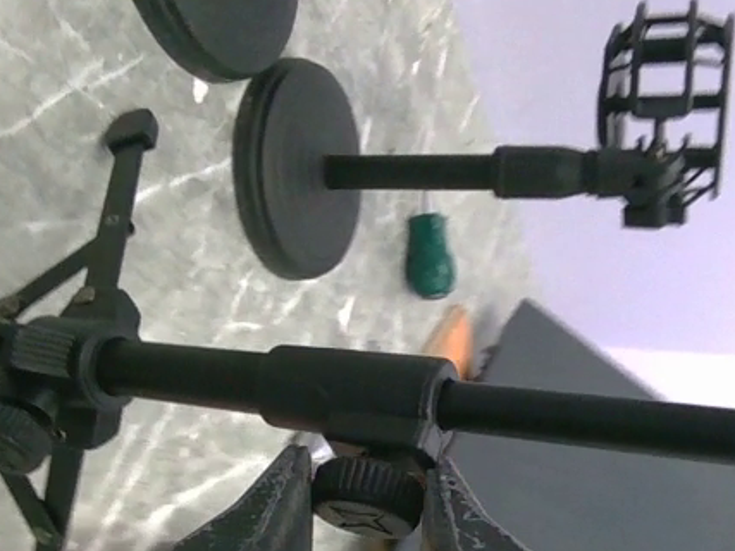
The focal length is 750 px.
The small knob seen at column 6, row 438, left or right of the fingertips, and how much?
Left by 8.9 centimetres
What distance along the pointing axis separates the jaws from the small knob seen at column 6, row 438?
1.9 centimetres
